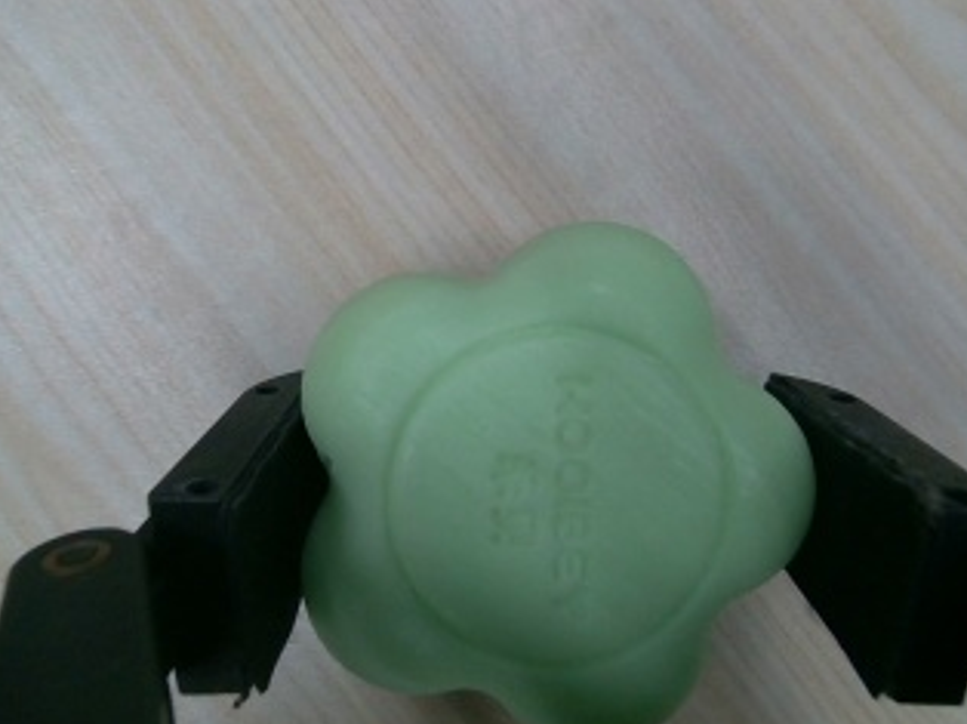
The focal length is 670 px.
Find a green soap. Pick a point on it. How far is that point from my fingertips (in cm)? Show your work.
Where the fingertips would meet: at (529, 402), depth ≈ 11.2 cm
Green soap: at (571, 497), depth ≈ 6.8 cm
Ahead = object depth - fingertip depth = 6.8 - 11.2 = -4.4 cm
Right of the fingertips ≈ 0.1 cm
Down from the fingertips ≈ 0.7 cm
Total distance = sqrt(ahead^2 + right^2 + down^2) = sqrt((-4.4)^2 + 0.1^2 + 0.7^2) = 4.5 cm
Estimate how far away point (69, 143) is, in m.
0.107
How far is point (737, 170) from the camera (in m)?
0.112
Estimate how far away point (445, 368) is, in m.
0.069
